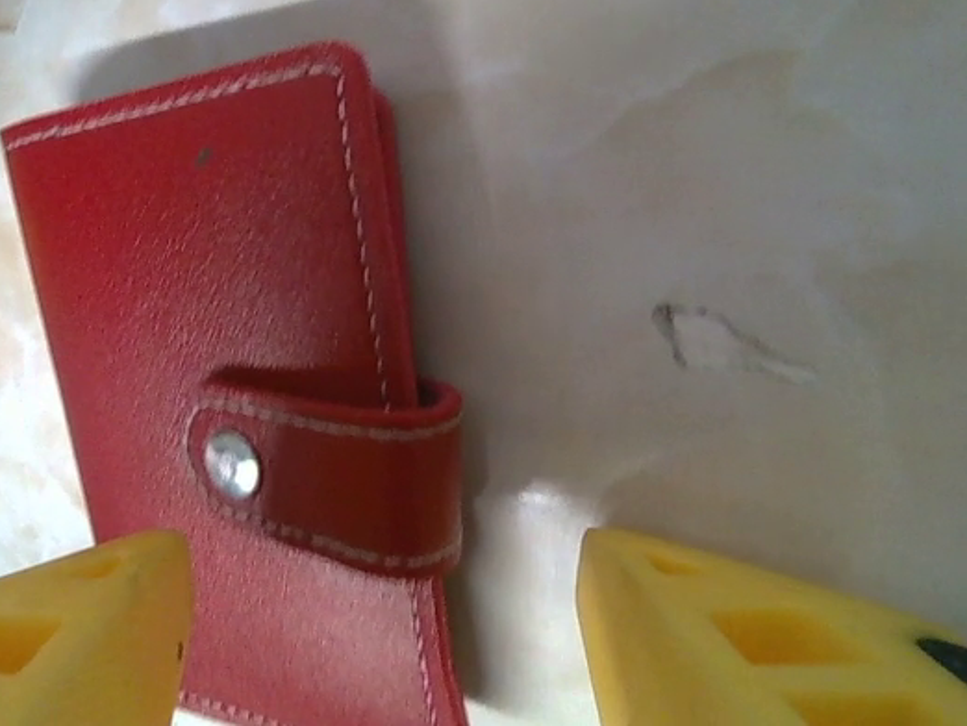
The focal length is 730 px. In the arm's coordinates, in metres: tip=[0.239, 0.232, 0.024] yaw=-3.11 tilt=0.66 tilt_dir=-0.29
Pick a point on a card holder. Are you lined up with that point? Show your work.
Card holder: pixel (223, 375)
Spot straight below the gripper: (384, 564)
Error right in the image ≈ -0.027 m
Error up in the image ≈ 0.020 m
Image right, in the arm's axes = (cos(yaw), sin(yaw)) = (cos(-3.11), sin(-3.11)) = (-1.000, -0.032)
Image up, in the arm's axes = (-sin(yaw), cos(yaw)) = (0.032, -1.000)
Move = error right * image right + error up * image up = -0.027 * (-1.000, -0.032) + 0.020 * (0.032, -1.000) = (0.028, -0.019) m
Target = tip + move = (0.239, 0.232) + (0.028, -0.019) = (0.267, 0.213) m
Distance to move = sqrt(0.028^2 + (-0.019)^2) = 0.034 m
Lined up (within 0.02 m)? 0.034 >= 0.02, so no
